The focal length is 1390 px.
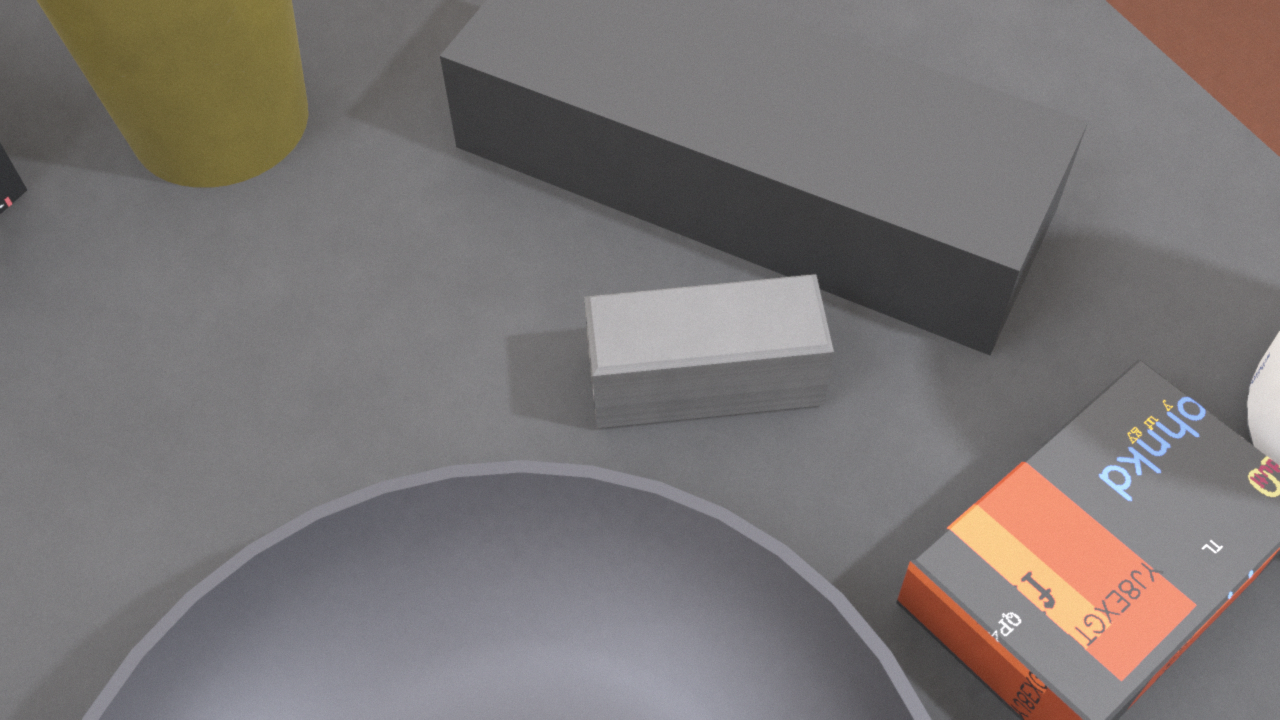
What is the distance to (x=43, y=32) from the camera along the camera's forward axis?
425 millimetres

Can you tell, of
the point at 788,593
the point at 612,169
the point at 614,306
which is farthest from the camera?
the point at 612,169

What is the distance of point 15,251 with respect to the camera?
377 millimetres

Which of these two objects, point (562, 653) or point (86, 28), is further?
point (86, 28)

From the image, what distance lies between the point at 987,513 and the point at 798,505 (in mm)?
47

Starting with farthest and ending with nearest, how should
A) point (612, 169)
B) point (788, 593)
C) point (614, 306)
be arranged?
1. point (612, 169)
2. point (614, 306)
3. point (788, 593)

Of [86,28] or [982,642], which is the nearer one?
[982,642]

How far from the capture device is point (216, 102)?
0.360 metres

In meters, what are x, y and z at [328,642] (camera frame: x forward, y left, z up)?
(0.297, 0.067, -0.060)

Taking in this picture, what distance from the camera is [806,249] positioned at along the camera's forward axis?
1.167 ft

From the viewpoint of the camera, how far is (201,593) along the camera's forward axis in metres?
0.283

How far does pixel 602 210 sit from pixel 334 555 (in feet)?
0.431

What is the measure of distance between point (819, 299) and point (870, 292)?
29 millimetres

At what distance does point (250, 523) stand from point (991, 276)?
0.608ft

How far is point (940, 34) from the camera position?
0.419 m

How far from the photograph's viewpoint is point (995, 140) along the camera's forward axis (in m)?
0.347

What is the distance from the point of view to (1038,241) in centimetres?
35.4

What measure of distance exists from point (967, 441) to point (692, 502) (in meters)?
0.084

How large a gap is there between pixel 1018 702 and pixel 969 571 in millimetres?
30

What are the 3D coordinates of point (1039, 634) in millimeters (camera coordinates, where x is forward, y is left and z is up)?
(286, -82, -57)

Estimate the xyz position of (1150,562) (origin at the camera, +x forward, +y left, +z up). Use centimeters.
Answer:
(29.5, -10.8, -4.3)

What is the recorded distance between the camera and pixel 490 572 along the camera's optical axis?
30.3 cm
